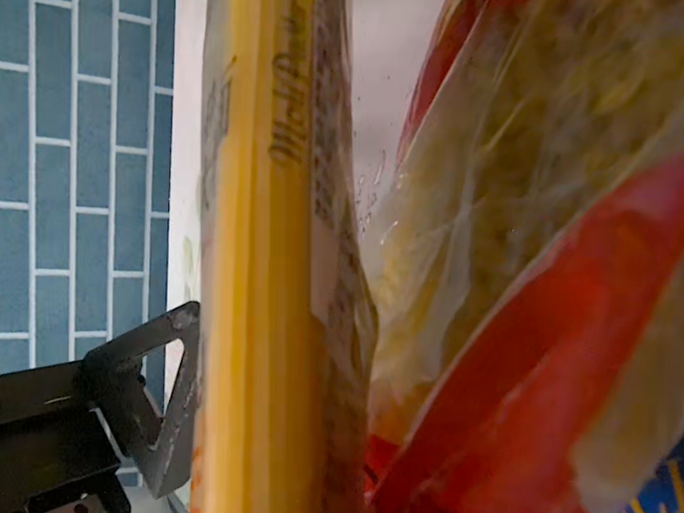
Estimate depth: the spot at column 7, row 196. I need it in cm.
It's 59.0 cm away.
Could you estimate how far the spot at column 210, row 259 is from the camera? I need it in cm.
Its depth is about 8.3 cm.
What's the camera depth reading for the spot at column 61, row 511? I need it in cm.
That's 19.7 cm.
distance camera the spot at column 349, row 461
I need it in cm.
I'd estimate 8.5 cm.
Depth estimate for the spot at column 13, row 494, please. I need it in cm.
18.3 cm, roughly.
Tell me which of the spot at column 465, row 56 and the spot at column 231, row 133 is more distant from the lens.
The farther one is the spot at column 465, row 56.
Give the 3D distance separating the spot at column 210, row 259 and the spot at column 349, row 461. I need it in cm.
About 3.3 cm apart.
